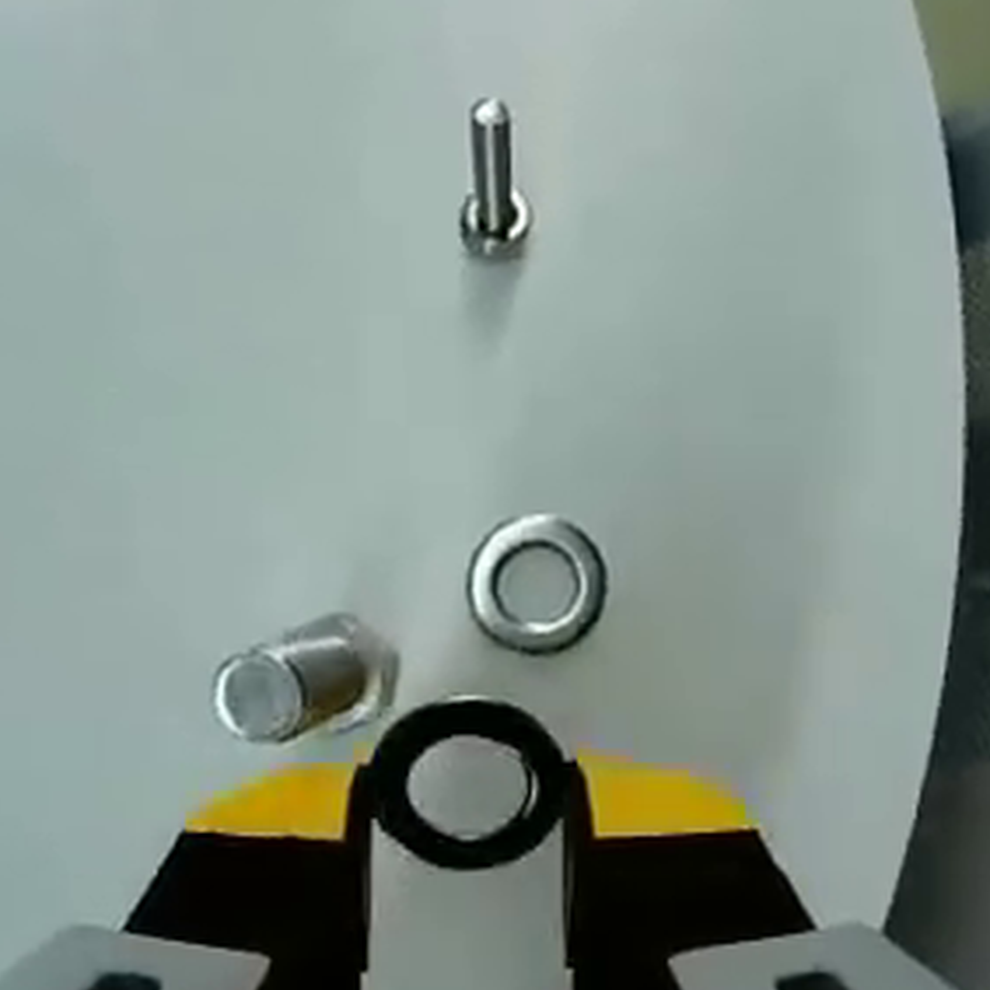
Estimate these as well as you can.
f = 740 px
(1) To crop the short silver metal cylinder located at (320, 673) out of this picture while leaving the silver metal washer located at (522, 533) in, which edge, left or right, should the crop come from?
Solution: left
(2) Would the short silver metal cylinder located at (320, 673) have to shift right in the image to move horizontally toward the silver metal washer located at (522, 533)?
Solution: yes
